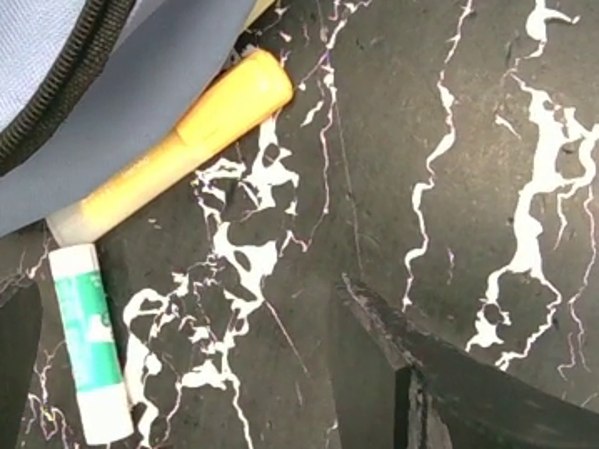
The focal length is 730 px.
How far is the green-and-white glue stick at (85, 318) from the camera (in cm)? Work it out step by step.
Physical size ≈ 8.0 cm
Opposite edges: (71, 248), (111, 440)
Apparent size = √((111 − 71)² + (440 − 248)²) = 196 px
Depth = focal length × physical size / apparent size = 730 × 8.0 / 196 = 29.8 cm
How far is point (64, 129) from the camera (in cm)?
23.2
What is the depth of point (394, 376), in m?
0.09
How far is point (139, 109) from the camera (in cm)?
24.7
